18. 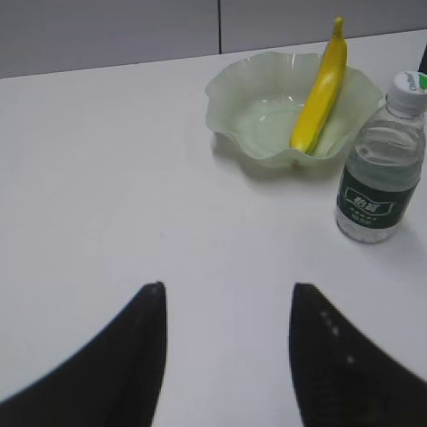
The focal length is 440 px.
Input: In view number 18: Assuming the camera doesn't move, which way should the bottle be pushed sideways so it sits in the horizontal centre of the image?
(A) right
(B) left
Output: B
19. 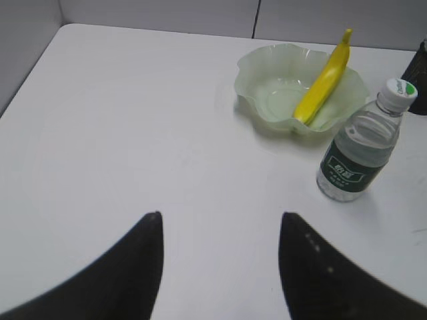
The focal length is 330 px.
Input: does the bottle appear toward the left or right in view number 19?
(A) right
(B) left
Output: A
